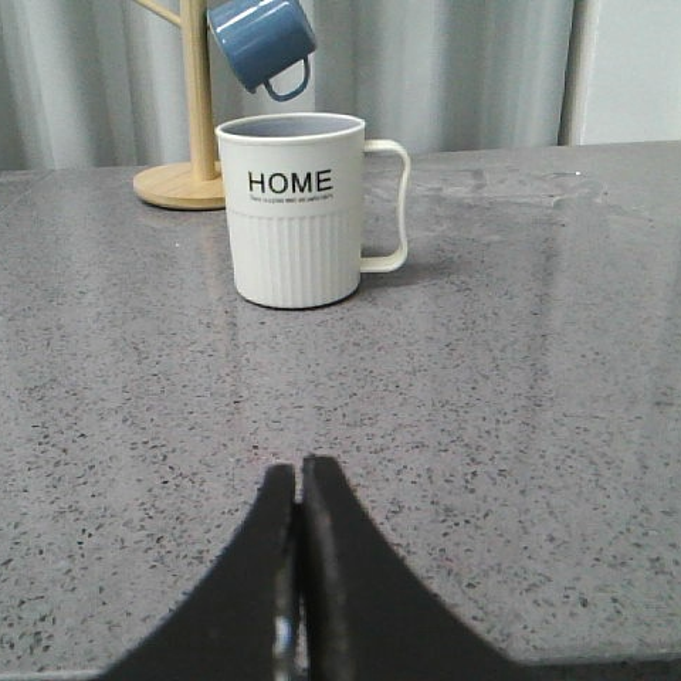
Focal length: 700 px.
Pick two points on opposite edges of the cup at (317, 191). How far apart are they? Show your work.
Actual size ≈ 11.6 cm
Edge pixels: (308, 114), (331, 301)
Size in the image = √((331 - 308)² + (301 - 114)²) = 188 px
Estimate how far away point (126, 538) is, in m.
0.234
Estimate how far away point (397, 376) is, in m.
0.324
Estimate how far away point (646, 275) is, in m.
0.423
